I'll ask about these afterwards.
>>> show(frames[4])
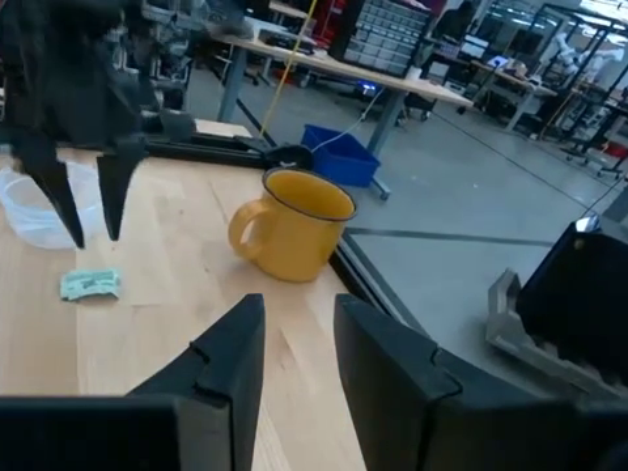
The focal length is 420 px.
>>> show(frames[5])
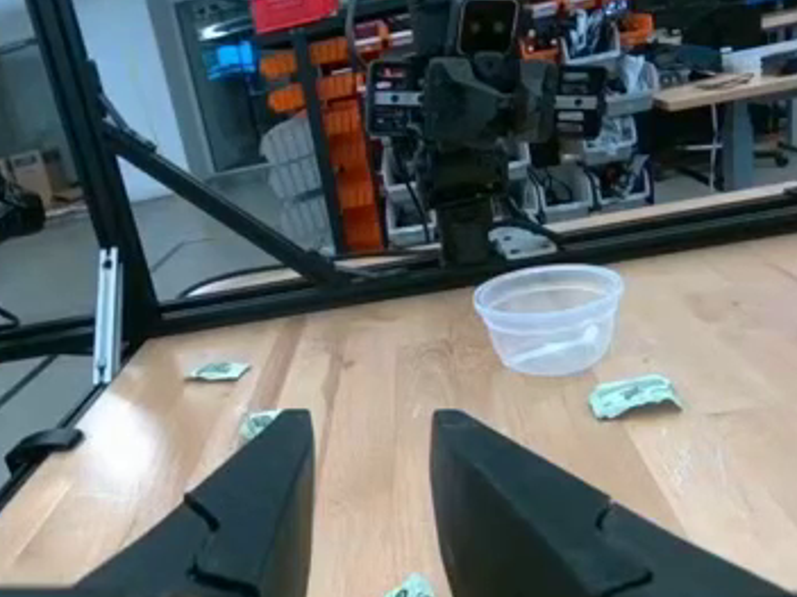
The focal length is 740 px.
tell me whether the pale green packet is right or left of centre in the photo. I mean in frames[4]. Left.
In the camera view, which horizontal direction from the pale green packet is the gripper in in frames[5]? Left.
